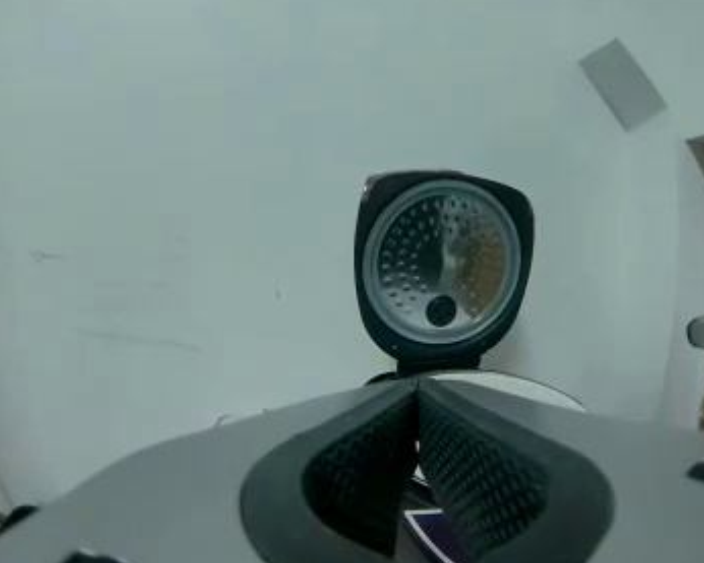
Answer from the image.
Query: If I'm looking through this camera, how far away is point (x=525, y=120)? Use inches.
Result: 21.9 inches.
Query: how far is the raised lid located at (x=442, y=261) from point (x=210, y=255) in real life
Use inches.
Result: 16.8 inches.
Query: Between point (x=440, y=70) and point (x=525, y=120), how far is it? Use inches.
Result: 9.0 inches.
